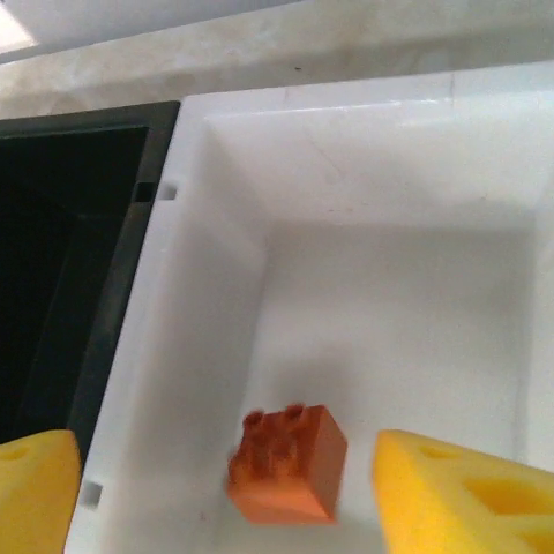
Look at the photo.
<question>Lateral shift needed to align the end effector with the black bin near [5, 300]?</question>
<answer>107mm to the left, roughly.</answer>
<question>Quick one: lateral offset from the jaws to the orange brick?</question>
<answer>Roughly 18mm to the right for the orange brick.</answer>
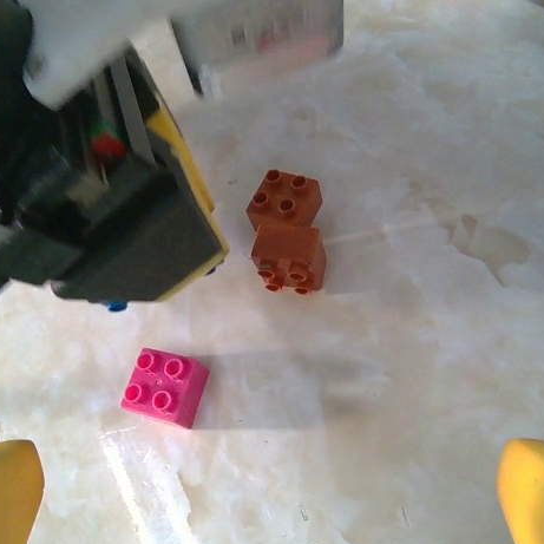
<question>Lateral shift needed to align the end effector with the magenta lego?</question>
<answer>50mm to the left, roughly.</answer>
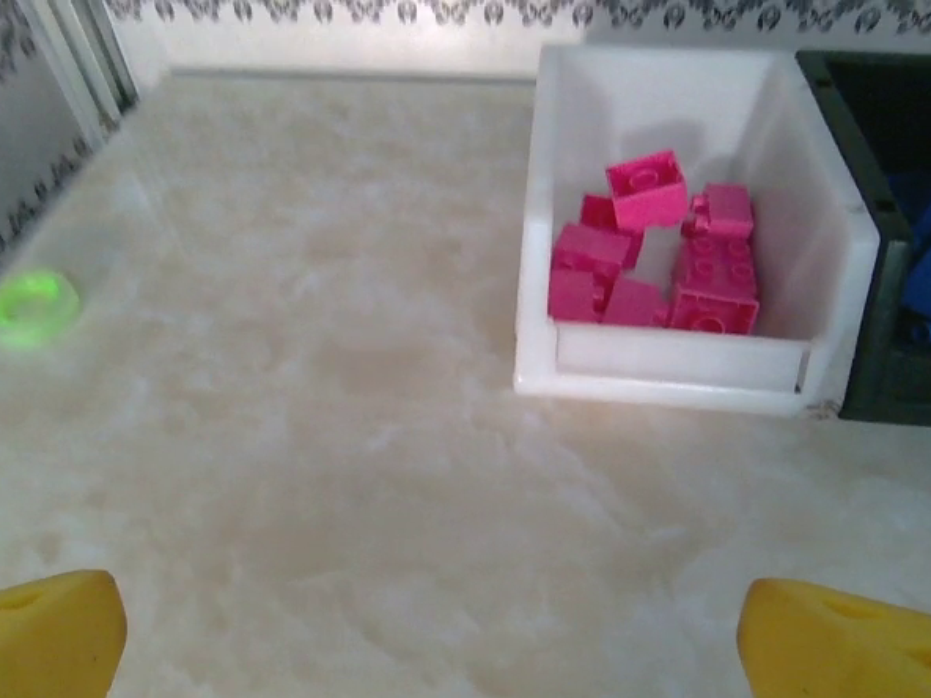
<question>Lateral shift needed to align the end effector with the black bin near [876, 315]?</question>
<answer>156mm to the right, roughly.</answer>
